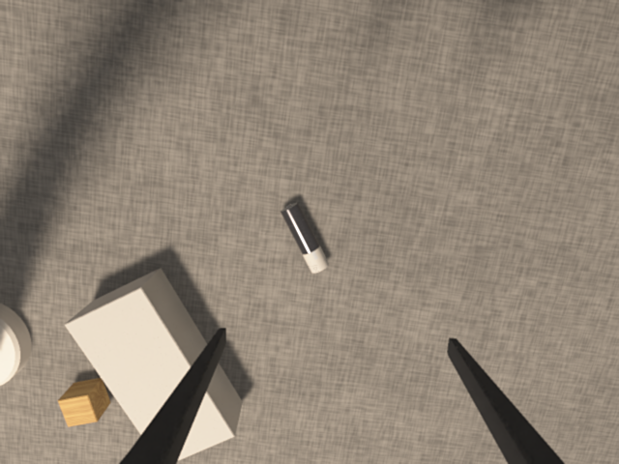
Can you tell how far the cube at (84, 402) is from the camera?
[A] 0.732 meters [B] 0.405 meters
B
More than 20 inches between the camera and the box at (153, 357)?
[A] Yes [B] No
B
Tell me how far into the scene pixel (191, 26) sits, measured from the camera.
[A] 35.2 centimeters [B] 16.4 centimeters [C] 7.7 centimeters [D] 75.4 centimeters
A
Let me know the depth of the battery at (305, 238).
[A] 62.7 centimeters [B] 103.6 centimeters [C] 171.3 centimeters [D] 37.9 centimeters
D
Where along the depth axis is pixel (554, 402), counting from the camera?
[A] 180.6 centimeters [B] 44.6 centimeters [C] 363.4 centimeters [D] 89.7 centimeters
B
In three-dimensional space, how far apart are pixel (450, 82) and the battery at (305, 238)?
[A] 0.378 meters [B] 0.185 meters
B
